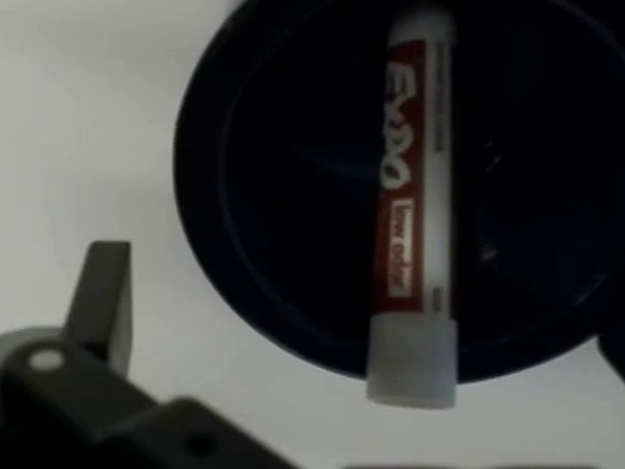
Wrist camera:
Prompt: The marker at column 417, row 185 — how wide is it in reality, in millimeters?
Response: The marker at column 417, row 185: about 15 mm.

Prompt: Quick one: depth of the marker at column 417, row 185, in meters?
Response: I'd estimate 0.188 m.

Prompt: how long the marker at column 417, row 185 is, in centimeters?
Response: 8.9 cm, roughly.

